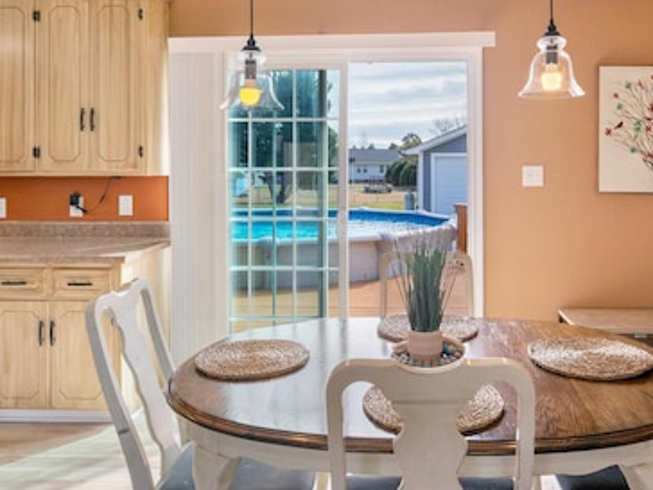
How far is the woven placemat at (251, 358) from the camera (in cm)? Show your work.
Edges: (193, 360), (309, 360)
Actual size ≈ 32.5 cm
Size in pixels = 309 - 193 = 116 px
Focal length ≈ 600 px
Distance from the camera = focal length × actual size / size in pixels = 600 × 32.5 / 116 = 168.1 cm
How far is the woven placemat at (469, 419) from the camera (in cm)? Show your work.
Edges: (363, 411), (504, 409)
Actual size ≈ 30.9 cm
Size in pixels = √((504 - 363)² + (411 - 409)²) = 141 px
Distance from the camera = focal length × actual size / size in pixels = 600 × 30.9 / 141 = 131.5 cm
